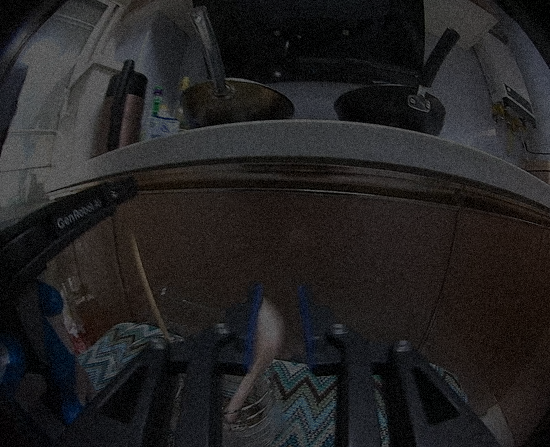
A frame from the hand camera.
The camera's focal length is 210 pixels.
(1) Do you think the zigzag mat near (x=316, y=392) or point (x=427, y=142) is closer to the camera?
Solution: point (x=427, y=142)
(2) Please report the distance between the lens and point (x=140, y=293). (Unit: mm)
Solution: roughly 338 millimetres
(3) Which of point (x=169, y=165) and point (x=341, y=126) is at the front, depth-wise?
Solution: point (x=341, y=126)
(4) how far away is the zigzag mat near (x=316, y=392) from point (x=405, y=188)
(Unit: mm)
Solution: roughly 283 millimetres
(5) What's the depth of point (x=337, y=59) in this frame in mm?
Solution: roughly 574 millimetres
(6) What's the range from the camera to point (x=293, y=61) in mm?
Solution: roughly 616 millimetres
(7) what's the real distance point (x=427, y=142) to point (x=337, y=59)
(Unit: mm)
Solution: roughly 676 millimetres
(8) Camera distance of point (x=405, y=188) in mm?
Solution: roughly 213 millimetres
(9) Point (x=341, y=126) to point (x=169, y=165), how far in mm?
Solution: roughly 231 millimetres
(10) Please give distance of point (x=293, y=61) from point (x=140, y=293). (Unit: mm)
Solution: roughly 889 millimetres
